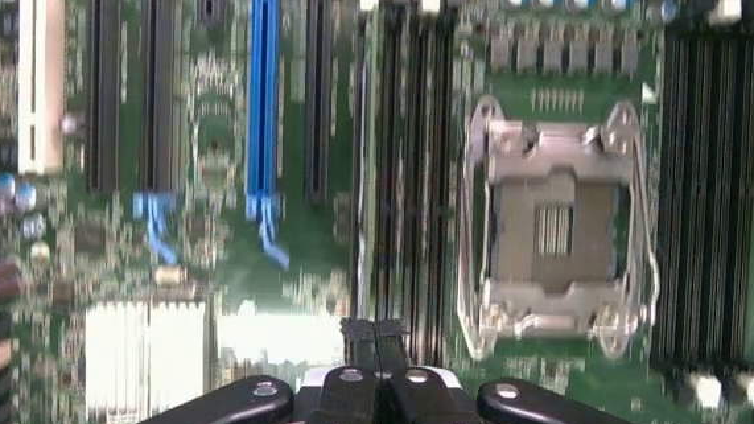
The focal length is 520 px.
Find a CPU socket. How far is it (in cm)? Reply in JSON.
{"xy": [559, 243], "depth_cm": 20.7}
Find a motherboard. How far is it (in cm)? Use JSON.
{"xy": [445, 91], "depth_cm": 20.4}
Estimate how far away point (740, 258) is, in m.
0.211
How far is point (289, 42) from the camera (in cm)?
20.2
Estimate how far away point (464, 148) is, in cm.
20.5
